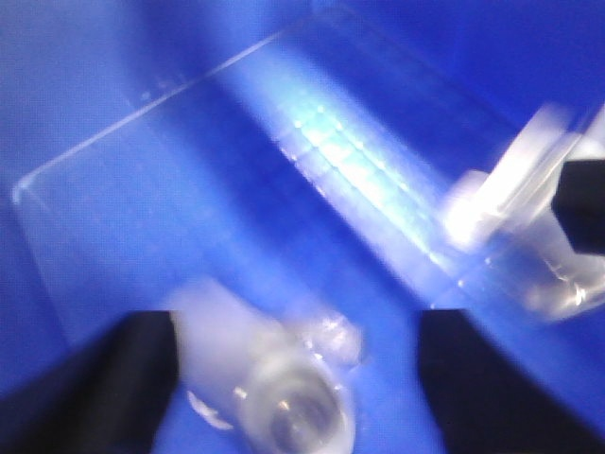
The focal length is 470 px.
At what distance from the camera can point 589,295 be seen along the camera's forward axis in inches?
10.50

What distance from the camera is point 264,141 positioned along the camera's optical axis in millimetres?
343

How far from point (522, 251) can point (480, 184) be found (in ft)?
0.160

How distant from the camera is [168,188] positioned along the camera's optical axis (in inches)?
13.37

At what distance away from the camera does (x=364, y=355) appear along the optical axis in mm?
267

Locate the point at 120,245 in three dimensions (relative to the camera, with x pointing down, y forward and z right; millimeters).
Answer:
(27, 322, -118)

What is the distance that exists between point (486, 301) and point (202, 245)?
7.22 inches

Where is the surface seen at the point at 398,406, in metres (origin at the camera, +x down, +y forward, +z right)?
(0.114, 0.267, 0.061)

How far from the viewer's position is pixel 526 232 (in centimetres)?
29.3

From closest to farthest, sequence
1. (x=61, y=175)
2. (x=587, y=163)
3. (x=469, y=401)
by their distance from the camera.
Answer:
(x=469, y=401)
(x=587, y=163)
(x=61, y=175)

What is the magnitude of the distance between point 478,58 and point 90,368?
0.343 metres

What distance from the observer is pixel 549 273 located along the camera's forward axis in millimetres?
288

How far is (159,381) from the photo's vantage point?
0.316 feet

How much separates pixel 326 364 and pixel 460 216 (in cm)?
12.6

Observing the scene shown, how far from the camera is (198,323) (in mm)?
299

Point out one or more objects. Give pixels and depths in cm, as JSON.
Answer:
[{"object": "blue box", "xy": [190, 189], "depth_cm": 34.4}, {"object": "silvery valve", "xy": [285, 398], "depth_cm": 25.4}]

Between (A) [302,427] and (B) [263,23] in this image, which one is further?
(B) [263,23]

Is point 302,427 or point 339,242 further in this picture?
point 339,242
